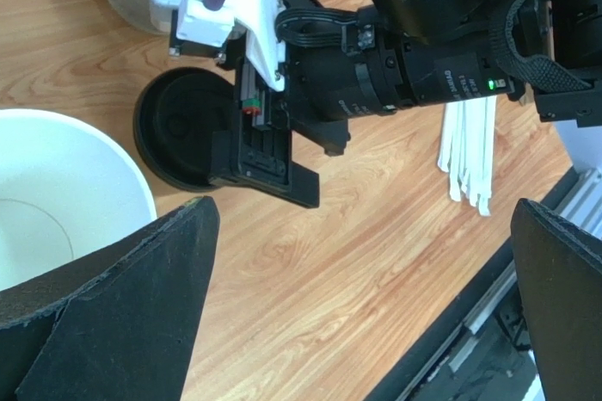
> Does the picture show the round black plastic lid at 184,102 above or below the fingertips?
above
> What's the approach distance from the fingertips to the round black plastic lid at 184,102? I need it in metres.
~0.180 metres
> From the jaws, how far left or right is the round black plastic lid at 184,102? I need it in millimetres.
124 millimetres left
